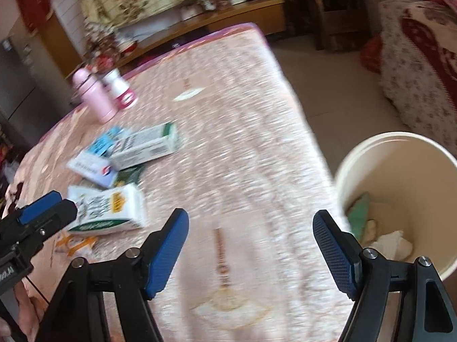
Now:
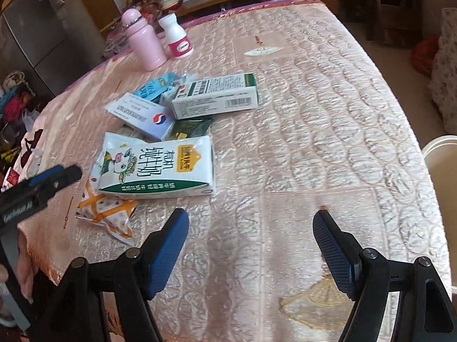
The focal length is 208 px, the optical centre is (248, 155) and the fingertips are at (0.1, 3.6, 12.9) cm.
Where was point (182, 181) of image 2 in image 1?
[116, 219]
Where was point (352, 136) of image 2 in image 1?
[248, 164]
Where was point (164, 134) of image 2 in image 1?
[110, 182]
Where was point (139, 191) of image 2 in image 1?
[92, 229]
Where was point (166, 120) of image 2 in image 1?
[111, 171]
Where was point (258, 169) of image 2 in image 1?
[173, 204]
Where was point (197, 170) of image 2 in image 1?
[125, 210]
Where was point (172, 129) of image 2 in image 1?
[116, 178]
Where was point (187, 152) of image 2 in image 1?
[117, 198]
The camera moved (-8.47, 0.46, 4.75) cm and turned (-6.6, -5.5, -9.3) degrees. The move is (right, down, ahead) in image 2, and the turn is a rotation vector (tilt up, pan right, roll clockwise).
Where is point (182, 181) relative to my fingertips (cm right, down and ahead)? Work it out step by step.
In image 1: (116, 219)
Lens distortion: too large to triangulate
Depth ≈ 16.9 cm
Right of the camera ≈ -5.6 cm
Down from the camera ≈ 2.2 cm
From the fingertips = (right, down, depth) - fingertips = (-5.6, 2.2, 16.9) - (0.1, 3.6, 12.9) = (-5.7, -1.4, 4.0) cm
Would the fingertips close on that exact spot? no
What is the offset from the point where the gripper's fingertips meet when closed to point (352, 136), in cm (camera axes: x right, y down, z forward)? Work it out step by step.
In image 1: (248, 164)
Lens distortion: too large to triangulate
Depth ≈ 19.6 cm
Right of the camera ≈ 10.9 cm
Down from the camera ≈ -1.9 cm
From the fingertips = (right, down, depth) - fingertips = (10.9, -1.9, 19.6) - (0.1, 3.6, 12.9) = (10.8, -5.5, 6.7) cm
Would the fingertips close on that exact spot? no
